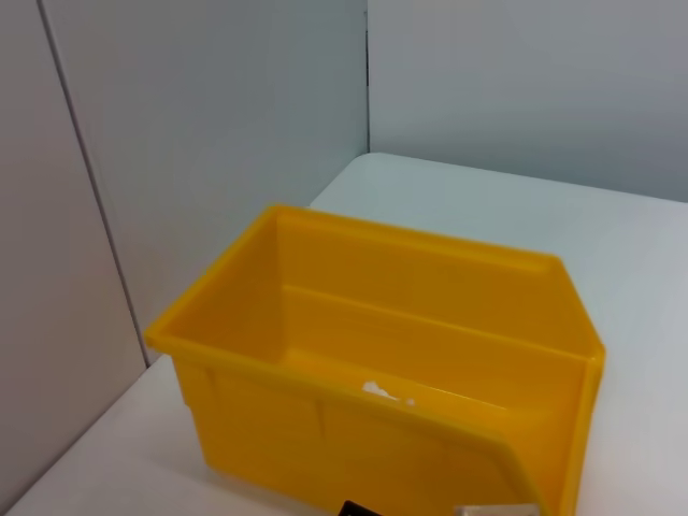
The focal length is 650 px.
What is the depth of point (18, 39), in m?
0.33
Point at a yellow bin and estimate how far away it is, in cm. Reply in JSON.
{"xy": [376, 429], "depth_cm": 30.5}
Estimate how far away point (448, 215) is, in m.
0.64
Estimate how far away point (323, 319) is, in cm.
45.2
